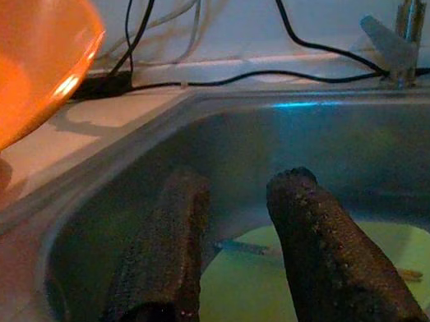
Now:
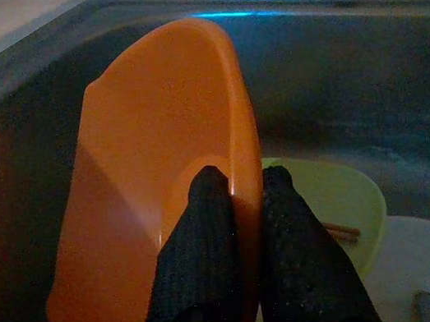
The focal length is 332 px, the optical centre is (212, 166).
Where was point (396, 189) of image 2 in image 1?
out of view
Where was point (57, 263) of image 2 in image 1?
hidden
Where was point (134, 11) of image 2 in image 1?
[225, 104]
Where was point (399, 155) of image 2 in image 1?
out of view
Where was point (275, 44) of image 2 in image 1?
[336, 127]
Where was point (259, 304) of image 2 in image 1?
on the gripper
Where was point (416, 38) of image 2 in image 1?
out of view
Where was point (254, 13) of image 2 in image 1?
[318, 104]
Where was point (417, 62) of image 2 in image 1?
out of view
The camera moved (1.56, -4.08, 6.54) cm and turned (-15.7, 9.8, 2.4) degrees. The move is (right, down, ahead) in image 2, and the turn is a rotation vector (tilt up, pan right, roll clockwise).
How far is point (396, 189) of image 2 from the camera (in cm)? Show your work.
Match in image 1: out of view, so can't triangulate
Estimated depth ~ 33.3 cm
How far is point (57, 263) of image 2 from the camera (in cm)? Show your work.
Match in image 1: hidden, so can't triangulate
Estimated depth ~ 21.3 cm
